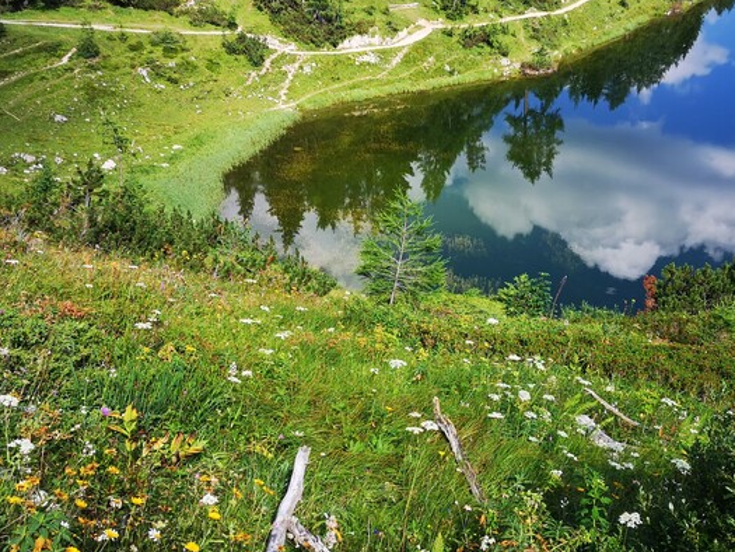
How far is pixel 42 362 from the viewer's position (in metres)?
5.93

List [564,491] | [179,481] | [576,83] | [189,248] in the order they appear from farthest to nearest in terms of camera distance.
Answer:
1. [576,83]
2. [189,248]
3. [564,491]
4. [179,481]

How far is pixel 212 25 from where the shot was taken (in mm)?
52958

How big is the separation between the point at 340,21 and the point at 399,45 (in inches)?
222

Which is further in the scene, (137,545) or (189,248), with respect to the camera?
(189,248)

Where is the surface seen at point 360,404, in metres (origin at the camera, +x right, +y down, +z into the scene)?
(-0.07, 1.42, 7.30)

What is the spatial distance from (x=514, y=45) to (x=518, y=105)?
40.6 ft

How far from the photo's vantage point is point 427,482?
5.94 m

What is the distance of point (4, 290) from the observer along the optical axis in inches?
330

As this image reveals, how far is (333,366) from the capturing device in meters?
8.34

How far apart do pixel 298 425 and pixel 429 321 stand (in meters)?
9.17

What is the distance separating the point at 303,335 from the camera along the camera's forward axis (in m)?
9.46

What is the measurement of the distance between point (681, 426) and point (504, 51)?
55979 millimetres

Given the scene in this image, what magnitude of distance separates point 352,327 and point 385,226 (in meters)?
10.1

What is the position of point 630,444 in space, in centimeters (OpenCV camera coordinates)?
(331, 212, 810)

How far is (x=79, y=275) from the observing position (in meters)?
10.3

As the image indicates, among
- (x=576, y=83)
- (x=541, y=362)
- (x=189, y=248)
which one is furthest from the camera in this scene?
(x=576, y=83)

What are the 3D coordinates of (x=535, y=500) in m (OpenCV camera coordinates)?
(1.29, 1.72, 4.95)

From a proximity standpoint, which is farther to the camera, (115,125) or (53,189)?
(115,125)

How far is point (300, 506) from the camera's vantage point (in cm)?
533

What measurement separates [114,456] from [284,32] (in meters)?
54.1

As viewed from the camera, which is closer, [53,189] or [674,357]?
[674,357]

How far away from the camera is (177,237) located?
63.5ft
